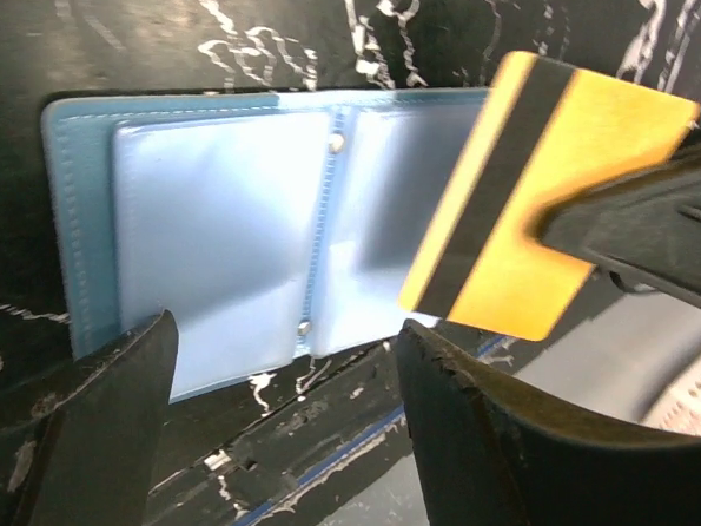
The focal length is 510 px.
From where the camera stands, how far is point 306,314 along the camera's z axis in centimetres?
18.4

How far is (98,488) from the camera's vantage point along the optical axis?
8.4cm

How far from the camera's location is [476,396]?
9.0 centimetres

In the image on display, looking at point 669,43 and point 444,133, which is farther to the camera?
point 669,43

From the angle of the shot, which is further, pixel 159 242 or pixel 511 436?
pixel 159 242

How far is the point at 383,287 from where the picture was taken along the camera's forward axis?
0.654 ft

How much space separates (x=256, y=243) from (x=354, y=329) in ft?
0.220

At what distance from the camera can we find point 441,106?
17.0 cm

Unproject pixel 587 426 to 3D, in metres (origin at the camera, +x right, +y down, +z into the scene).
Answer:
(0.033, 0.023, 0.075)

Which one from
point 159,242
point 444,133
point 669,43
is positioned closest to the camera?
point 159,242

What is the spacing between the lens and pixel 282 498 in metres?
0.262

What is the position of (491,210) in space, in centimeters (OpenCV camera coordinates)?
(4.2, -1.6, 15.9)

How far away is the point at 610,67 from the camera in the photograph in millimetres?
237

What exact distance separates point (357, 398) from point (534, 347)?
0.503ft

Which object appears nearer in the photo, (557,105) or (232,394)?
(557,105)

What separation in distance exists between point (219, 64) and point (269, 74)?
0.049 ft

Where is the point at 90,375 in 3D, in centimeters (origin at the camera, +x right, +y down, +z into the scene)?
(-4.9, 2.1, 9.0)

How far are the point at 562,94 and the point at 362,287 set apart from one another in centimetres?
9.0

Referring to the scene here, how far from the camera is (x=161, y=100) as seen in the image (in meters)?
0.117

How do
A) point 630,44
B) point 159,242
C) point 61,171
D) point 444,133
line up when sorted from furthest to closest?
point 630,44, point 444,133, point 159,242, point 61,171

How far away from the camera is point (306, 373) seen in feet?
0.712

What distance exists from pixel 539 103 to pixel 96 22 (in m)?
0.112

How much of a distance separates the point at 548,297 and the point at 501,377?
8.4cm
